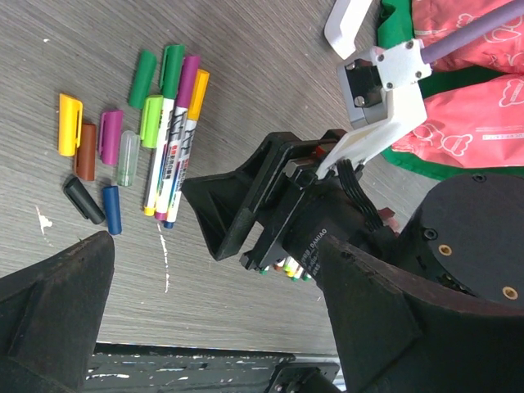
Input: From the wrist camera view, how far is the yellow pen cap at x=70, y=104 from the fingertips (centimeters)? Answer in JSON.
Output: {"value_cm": 15.5}
